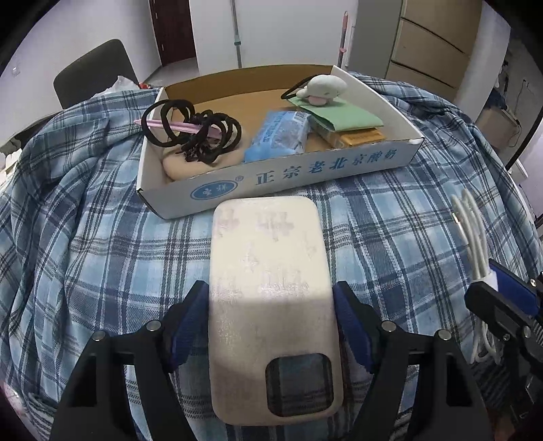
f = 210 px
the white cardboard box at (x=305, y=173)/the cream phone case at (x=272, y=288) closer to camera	The cream phone case.
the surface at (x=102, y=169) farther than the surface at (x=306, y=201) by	1.1in.
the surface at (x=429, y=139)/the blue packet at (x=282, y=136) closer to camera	The blue packet at (x=282, y=136).
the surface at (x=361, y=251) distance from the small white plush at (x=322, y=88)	5.7in.
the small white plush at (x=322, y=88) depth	6.1in.
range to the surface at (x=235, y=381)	3.4in.
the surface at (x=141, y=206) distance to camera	6.0in.
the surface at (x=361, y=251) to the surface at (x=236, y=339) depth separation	1.4in.
